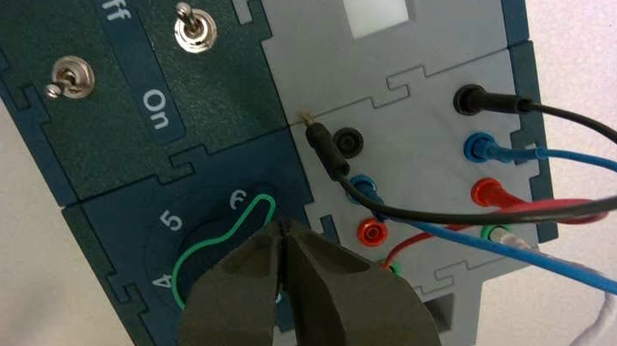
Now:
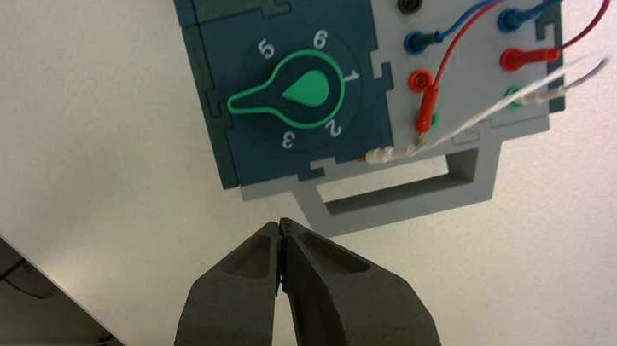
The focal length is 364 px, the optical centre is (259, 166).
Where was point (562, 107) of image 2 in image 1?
[555, 235]
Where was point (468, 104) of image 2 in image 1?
[437, 247]
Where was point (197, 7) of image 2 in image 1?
[74, 182]
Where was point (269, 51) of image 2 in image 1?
[175, 223]
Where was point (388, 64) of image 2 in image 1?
[330, 217]
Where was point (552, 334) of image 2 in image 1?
out of view
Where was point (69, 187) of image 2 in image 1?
[2, 327]
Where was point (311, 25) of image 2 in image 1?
[224, 185]
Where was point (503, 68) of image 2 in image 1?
[476, 203]
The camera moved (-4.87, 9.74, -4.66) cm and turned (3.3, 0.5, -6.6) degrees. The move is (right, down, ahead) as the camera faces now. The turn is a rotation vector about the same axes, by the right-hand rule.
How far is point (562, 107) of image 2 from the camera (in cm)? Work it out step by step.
Match in image 1: (555, 235)
Lens distortion: small
Without the rotation = (555, 235) rotated by (-3.3, -0.5, 6.6) degrees = (543, 290)
Disparity in y = 290 - 107 = 183 px
Pixels from centre = 290 - 166 = 124 px
Depth = (focal length × move down - pixels from centre × move ahead) / disparity = (364 × 9.74 - 124 × (-4.66)) / 183 = (3545.36 - (-577.84)) / 183 = 4123.2 / 183 = 22.5 cm
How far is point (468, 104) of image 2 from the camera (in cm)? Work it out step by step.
Match in image 1: (437, 247)
Lens distortion: small
Without the rotation = (437, 247) rotated by (-3.3, -0.5, 6.6) degrees = (424, 289)
Disparity in y = 289 - 104 = 185 px
Pixels from centre = 289 - 166 = 123 px
Depth = (focal length × move down - pixels from centre × move ahead) / disparity = (364 × 9.74 - 123 × (-4.66)) / 185 = (3545.36 - (-573.18)) / 185 = 4118.54 / 185 = 22.3 cm
